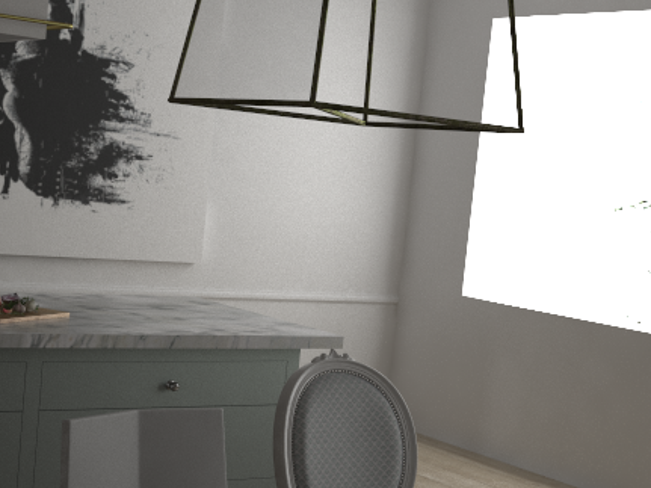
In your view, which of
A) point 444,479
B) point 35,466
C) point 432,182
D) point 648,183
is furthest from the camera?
point 432,182

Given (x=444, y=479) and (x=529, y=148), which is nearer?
(x=444, y=479)

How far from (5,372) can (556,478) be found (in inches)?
117

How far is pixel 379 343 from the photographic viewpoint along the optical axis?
6.54 metres

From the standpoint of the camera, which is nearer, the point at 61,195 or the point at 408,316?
the point at 61,195

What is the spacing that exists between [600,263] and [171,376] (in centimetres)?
291

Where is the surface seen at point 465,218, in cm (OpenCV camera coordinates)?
(64, -12, 621)

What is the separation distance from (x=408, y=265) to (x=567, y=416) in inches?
49.0

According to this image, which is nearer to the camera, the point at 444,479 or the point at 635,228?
the point at 444,479

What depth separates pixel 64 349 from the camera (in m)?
3.51

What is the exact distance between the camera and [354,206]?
250 inches

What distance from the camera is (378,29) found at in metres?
6.34

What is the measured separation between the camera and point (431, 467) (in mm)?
5631

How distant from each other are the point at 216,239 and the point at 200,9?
4.33 meters

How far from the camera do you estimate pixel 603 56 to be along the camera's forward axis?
242 inches

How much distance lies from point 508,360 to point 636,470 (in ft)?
2.76

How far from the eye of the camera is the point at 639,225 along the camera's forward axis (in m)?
5.91

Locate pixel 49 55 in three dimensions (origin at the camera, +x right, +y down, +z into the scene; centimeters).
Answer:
(-110, -75, 534)

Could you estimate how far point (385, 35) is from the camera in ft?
20.9

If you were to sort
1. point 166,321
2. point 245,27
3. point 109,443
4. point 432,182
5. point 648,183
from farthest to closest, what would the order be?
point 432,182, point 648,183, point 166,321, point 109,443, point 245,27

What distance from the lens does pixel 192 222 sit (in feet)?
19.0

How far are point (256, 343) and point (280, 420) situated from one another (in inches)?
43.2

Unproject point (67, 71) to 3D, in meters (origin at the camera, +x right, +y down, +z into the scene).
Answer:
(-1.04, -0.69, 5.39)
